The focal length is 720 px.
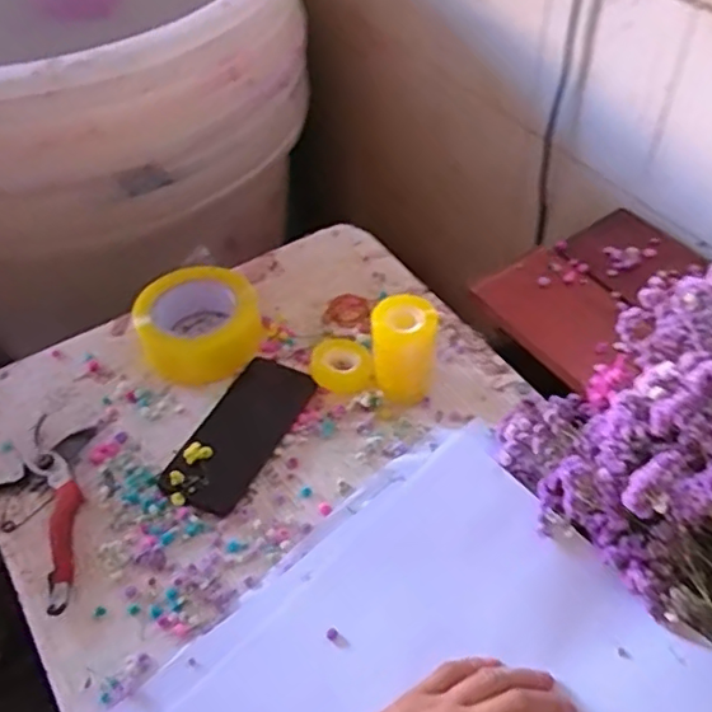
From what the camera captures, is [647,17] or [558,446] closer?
[558,446]

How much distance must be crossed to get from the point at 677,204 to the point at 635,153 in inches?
3.38

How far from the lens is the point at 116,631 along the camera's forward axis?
0.572 metres

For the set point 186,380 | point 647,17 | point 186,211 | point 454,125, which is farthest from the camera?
point 454,125

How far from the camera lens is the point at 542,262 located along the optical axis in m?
0.818

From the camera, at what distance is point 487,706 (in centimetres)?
46.7

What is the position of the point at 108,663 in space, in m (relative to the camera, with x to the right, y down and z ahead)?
(-0.184, 0.229, 0.553)

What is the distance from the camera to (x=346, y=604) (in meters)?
0.555

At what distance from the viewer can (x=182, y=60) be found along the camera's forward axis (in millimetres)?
867

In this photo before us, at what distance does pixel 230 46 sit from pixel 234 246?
1.250ft

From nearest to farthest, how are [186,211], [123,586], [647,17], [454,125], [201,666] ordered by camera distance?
[201,666] → [123,586] → [647,17] → [186,211] → [454,125]

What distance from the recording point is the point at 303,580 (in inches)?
22.39

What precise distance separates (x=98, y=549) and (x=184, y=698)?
5.97 inches

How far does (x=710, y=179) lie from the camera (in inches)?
30.22

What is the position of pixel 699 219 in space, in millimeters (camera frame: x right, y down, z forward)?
(393, -156, 790)

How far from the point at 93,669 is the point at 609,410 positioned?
440 millimetres

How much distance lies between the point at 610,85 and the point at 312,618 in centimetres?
69.5

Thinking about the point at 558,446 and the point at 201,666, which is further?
the point at 558,446

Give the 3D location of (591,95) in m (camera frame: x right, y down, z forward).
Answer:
(0.296, -0.326, 0.876)

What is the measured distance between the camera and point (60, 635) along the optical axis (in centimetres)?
56.5

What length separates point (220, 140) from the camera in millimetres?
964

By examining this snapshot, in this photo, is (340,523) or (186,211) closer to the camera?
(340,523)

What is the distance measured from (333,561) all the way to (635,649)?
9.23 inches
